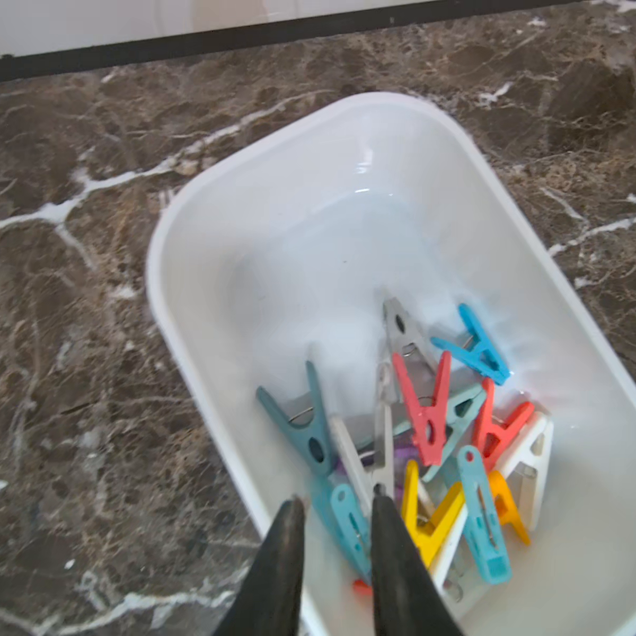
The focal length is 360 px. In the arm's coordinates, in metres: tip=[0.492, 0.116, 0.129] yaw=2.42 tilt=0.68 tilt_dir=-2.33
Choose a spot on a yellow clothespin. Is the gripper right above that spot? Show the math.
Yellow clothespin: at (431, 533)
Going straight down, the gripper lands at: (331, 459)
Offset right in the image ≈ 0.050 m
Offset up in the image ≈ -0.031 m
Image right, in the arm's axes = (cos(yaw), sin(yaw)) = (cos(2.42), sin(2.42)) = (-0.751, 0.661)
Image up, in the arm's axes = (-sin(yaw), cos(yaw)) = (-0.661, -0.751)
Move = offset right × image right + offset up × image up = 0.050 × (-0.751, 0.661) + (-0.031) × (-0.661, -0.751) = (-0.017, 0.056) m
New position = tip + move = (0.492, 0.116) + (-0.017, 0.056) = (0.475, 0.172) m
Distance to move = √((-0.017)² + 0.056²) = 0.059 m
Lined up (within 0.02 m)? 0.059 ≥ 0.02, so no
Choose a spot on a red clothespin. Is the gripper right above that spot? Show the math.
Red clothespin: at (427, 418)
Going straight down, the gripper lands at: (331, 459)
Offset right in the image ≈ 0.050 m
Offset up in the image ≈ 0.022 m
Image right, in the arm's axes = (cos(yaw), sin(yaw)) = (cos(2.42), sin(2.42)) = (-0.751, 0.661)
Image up, in the arm's axes = (-sin(yaw), cos(yaw)) = (-0.661, -0.751)
Move = offset right × image right + offset up × image up = 0.050 × (-0.751, 0.661) + 0.022 × (-0.661, -0.751) = (-0.052, 0.017) m
New position = tip + move = (0.492, 0.116) + (-0.052, 0.017) = (0.440, 0.133) m
Distance to move = √((-0.052)² + 0.017²) = 0.055 m
Lined up (within 0.02 m)? 0.055 ≥ 0.02, so no
